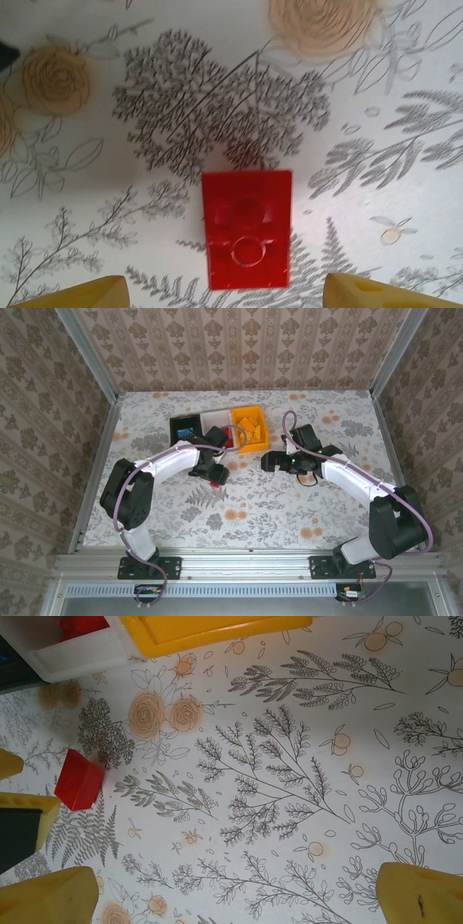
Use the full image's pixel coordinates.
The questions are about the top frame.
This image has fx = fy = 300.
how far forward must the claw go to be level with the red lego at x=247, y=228 It's 20 millimetres.
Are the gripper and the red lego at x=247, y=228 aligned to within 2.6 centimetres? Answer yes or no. yes
